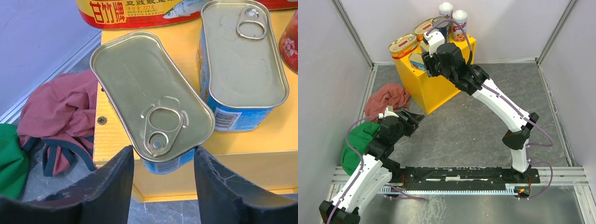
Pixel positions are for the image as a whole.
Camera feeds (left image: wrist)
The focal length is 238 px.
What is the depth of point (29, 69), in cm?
63.8
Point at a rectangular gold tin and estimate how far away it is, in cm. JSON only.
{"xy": [245, 59], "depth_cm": 17.4}
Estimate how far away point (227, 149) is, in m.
0.20
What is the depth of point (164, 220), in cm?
49.8
